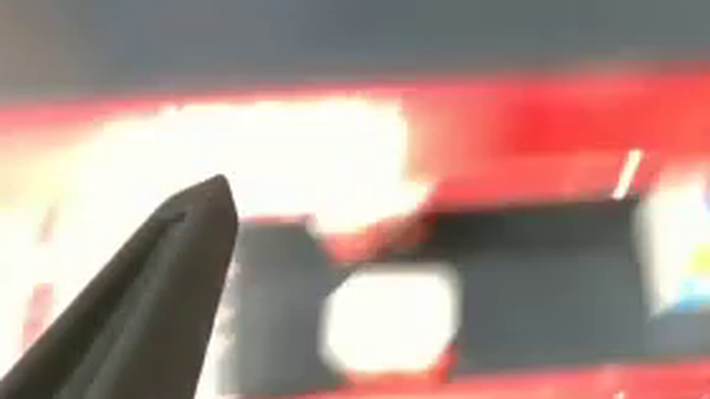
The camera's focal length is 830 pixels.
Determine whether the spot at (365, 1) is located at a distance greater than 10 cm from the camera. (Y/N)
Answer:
Y
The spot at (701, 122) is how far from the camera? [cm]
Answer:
28
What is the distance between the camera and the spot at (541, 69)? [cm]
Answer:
29
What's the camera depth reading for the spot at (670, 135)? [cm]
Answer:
29
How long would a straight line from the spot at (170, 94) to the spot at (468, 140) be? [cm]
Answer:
11
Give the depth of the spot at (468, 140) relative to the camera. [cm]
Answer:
30
